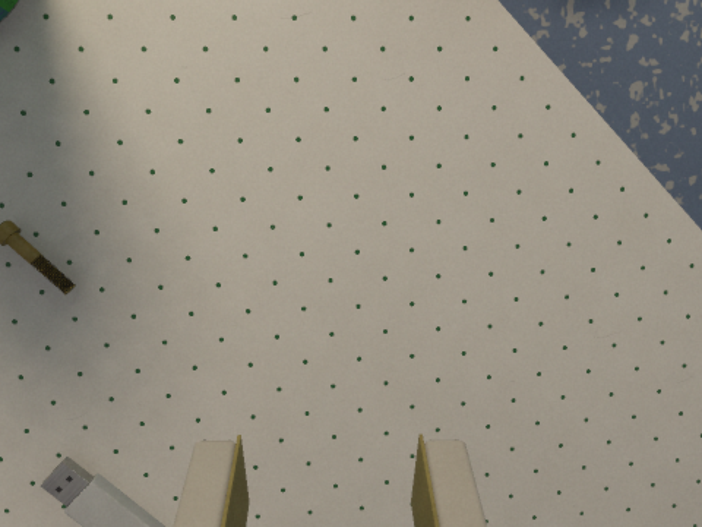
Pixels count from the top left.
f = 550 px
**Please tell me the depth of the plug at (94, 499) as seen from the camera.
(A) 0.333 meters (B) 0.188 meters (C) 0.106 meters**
B

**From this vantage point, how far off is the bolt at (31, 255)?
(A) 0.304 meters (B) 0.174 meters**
B

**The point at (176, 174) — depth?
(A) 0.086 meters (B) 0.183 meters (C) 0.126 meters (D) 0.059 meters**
B

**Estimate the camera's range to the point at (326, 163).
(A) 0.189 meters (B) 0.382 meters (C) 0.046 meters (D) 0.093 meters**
A

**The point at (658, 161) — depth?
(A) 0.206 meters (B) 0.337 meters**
A

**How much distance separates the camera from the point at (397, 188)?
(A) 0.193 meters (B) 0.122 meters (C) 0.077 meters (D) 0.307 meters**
A

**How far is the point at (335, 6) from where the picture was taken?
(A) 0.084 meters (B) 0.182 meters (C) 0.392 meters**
B

